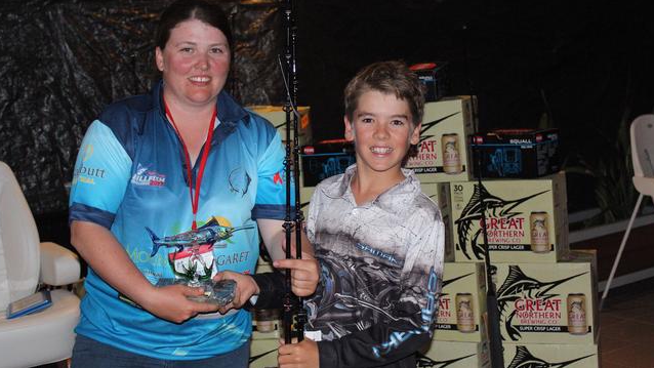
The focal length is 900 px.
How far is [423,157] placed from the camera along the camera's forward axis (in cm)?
420

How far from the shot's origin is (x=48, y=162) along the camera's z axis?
4.63 m

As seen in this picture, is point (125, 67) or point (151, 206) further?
point (125, 67)

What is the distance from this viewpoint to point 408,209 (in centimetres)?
221

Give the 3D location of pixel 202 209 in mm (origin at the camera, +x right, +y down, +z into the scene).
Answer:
(-296, 61, 2143)

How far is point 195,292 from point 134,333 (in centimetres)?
19

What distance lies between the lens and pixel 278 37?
5.10m

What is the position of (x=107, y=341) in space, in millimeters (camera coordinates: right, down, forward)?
(-521, 374, 2135)

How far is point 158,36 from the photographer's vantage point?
228 centimetres

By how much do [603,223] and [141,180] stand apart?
5479mm

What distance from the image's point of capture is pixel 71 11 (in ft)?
15.3

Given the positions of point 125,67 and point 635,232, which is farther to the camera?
point 635,232

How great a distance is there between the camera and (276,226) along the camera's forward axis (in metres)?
2.33

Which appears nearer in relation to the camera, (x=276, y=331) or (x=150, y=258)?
(x=150, y=258)

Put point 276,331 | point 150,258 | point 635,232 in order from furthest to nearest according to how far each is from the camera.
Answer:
point 635,232 → point 276,331 → point 150,258

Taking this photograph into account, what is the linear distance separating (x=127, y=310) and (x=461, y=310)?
2341 mm

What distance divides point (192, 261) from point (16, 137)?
275 cm

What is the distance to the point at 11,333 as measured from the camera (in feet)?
9.74

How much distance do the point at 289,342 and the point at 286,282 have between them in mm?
154

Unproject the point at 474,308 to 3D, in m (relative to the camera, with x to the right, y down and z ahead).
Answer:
(0.68, 0.57, 4.16)

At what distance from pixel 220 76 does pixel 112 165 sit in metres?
0.36

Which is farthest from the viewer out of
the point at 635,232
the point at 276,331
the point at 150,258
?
the point at 635,232

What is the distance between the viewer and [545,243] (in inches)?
164
